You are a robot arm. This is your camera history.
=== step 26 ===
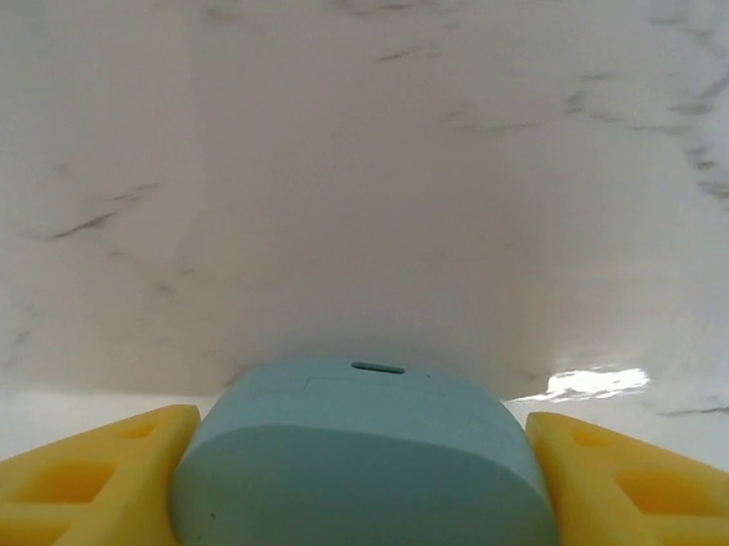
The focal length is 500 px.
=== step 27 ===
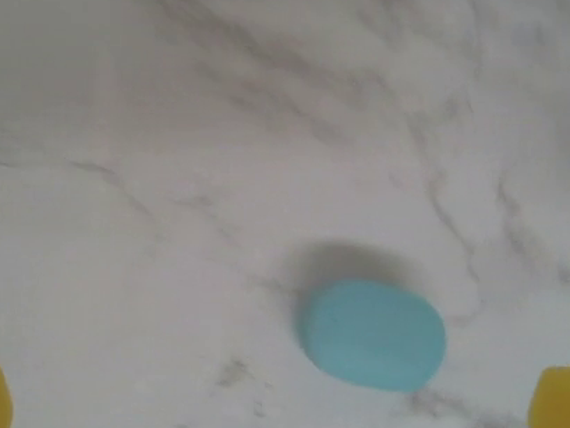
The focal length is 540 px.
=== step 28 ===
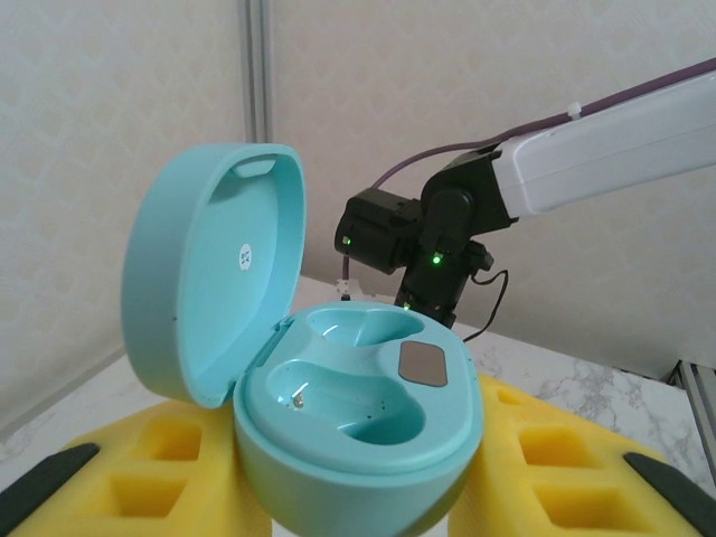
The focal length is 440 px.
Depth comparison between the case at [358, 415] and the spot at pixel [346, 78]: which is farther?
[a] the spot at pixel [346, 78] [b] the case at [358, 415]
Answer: a
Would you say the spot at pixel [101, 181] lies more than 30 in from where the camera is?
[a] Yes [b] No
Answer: b
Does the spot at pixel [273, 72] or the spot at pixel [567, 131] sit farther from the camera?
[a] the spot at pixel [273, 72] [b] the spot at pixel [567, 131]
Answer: a
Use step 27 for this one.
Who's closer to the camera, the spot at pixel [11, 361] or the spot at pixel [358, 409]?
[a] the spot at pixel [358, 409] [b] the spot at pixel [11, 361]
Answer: b
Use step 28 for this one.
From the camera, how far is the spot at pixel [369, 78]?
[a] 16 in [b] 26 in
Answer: b
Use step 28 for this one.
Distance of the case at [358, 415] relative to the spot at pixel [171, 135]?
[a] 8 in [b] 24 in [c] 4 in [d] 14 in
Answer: b
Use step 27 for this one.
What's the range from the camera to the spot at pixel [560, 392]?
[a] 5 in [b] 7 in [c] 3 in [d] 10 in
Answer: c
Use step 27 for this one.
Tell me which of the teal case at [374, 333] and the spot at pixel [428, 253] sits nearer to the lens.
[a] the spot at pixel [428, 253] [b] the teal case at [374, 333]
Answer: b
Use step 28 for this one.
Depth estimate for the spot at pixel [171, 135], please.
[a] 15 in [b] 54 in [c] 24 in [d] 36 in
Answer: c
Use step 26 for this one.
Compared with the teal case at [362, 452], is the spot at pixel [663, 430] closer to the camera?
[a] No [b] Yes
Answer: a
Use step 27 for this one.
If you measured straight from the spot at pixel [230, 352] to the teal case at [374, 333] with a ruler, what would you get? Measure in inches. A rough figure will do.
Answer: 2 in
